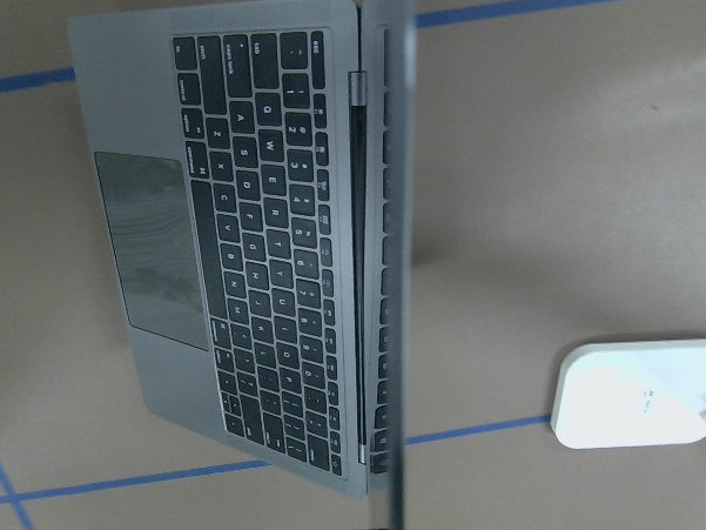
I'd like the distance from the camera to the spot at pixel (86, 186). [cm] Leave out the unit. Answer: 44.4
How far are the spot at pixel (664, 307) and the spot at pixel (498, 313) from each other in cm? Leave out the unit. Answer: 15.7
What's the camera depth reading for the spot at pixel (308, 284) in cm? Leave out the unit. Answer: 31.2
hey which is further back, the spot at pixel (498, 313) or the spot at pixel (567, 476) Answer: spot at pixel (567, 476)
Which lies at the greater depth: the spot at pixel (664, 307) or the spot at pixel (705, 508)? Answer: spot at pixel (705, 508)
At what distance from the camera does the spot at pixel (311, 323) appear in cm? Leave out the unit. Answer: 32.2
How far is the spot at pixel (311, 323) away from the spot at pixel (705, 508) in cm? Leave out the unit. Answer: 58.3
